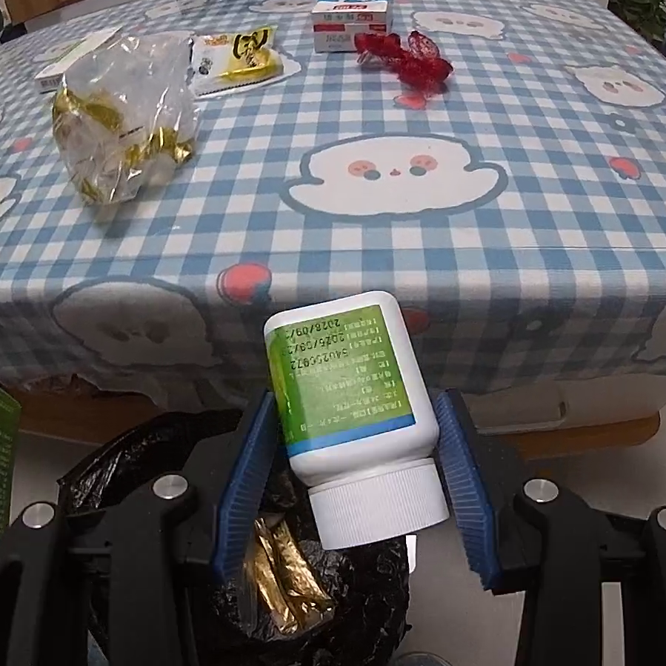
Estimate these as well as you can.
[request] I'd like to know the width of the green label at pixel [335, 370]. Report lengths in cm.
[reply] 3.3 centimetres
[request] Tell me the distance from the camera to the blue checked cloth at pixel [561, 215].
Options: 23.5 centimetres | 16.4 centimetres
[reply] 23.5 centimetres
